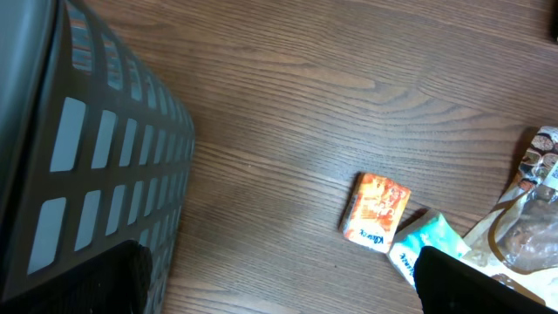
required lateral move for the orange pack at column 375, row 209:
right
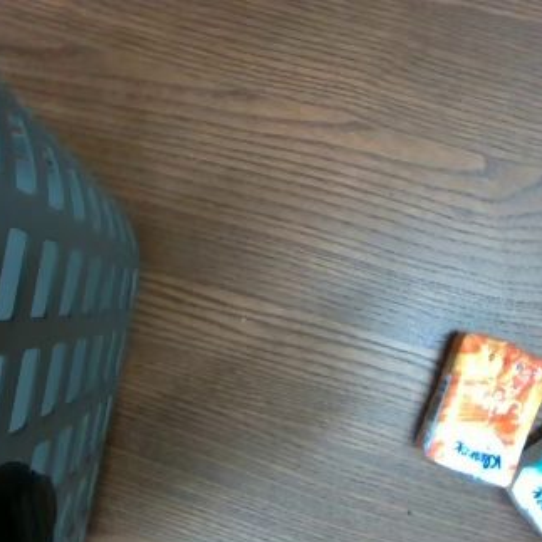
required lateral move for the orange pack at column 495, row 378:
right
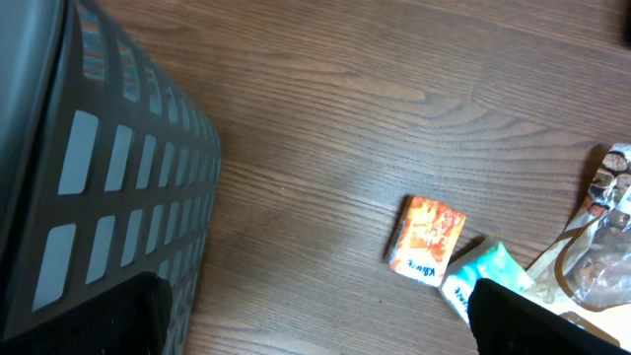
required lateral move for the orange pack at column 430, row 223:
right
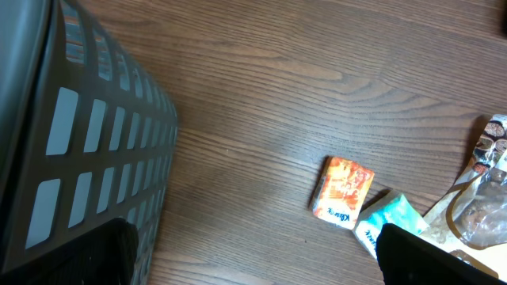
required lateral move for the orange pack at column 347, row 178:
right
